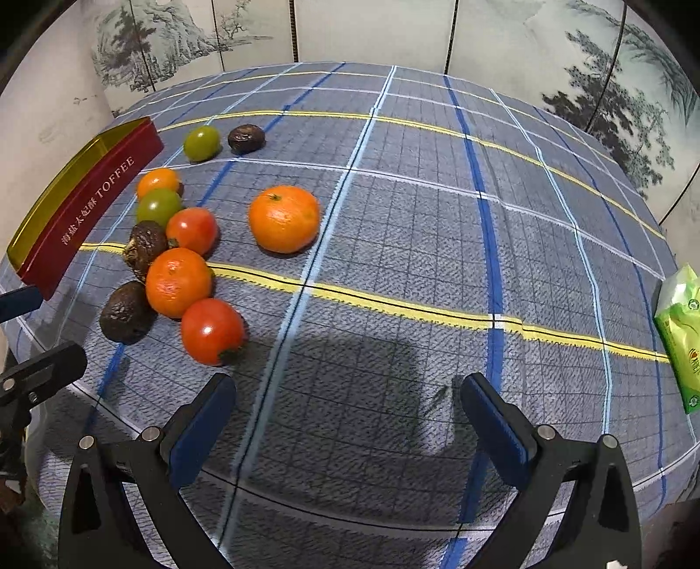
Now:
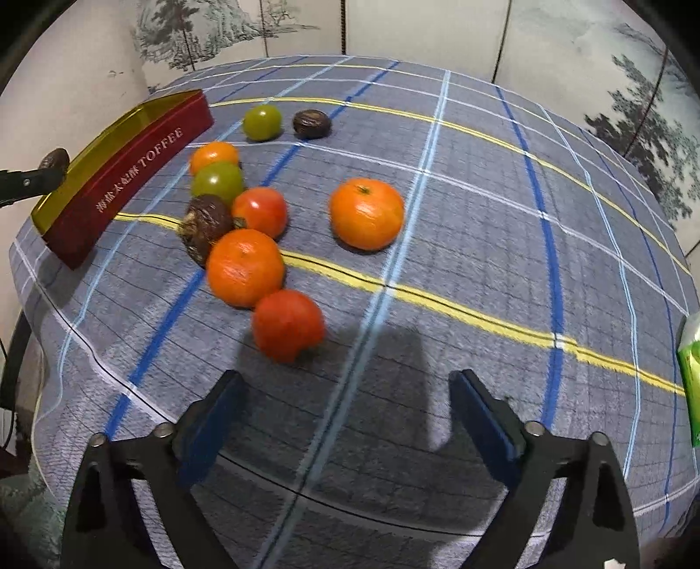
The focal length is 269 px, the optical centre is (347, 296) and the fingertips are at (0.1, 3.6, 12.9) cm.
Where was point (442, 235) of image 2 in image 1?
[365, 229]
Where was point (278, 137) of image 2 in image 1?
[217, 155]
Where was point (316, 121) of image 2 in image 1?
[248, 135]
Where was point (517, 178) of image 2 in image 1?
[454, 163]
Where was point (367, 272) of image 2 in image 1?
[287, 274]
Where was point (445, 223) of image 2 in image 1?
[368, 217]
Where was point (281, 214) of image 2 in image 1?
[210, 230]
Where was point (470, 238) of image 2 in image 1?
[395, 228]
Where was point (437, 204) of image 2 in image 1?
[361, 199]
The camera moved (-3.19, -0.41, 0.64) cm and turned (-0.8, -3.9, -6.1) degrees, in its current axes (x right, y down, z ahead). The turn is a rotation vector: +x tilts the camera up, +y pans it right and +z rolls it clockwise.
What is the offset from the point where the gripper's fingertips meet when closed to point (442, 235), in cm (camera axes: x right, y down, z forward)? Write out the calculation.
Same point in image 1: (365, 229)
Lens distortion: too large to triangulate
Depth by eye ≈ 15.3 cm
Right of the camera ≈ 5.8 cm
Down from the camera ≈ -3.7 cm
Offset = (right, down, depth) − fingertips = (5.8, -3.7, 15.3) − (0.1, 3.6, 12.9) = (5.7, -7.3, 2.4) cm
Between the fingers? no
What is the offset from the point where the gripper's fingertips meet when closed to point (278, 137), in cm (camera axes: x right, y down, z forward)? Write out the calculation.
Same point in image 1: (217, 155)
Lens distortion: too large to triangulate
Depth by eye ≈ 21.1 cm
Right of the camera ≈ -6.4 cm
Down from the camera ≈ -14.7 cm
Offset = (right, down, depth) − fingertips = (-6.4, -14.7, 21.1) − (0.1, 3.6, 12.9) = (-6.5, -18.3, 8.2) cm
Between the fingers? no
